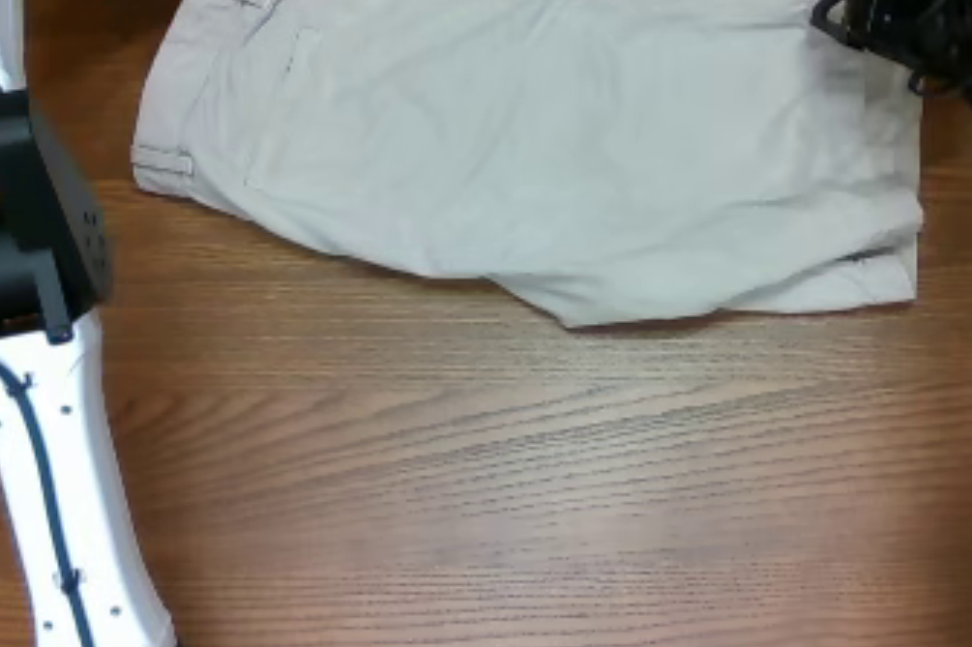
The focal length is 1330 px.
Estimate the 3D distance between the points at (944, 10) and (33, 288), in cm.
55.8
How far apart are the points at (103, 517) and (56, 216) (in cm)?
16.0
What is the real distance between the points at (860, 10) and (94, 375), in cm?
53.0
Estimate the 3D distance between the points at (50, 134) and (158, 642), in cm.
27.3
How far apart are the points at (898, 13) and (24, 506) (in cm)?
59.9
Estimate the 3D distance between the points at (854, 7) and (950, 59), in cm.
7.3
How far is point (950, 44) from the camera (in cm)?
84.6
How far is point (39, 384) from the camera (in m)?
0.647
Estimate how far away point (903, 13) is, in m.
0.862
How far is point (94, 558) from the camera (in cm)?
66.3
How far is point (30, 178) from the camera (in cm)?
60.7
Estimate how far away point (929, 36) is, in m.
0.851
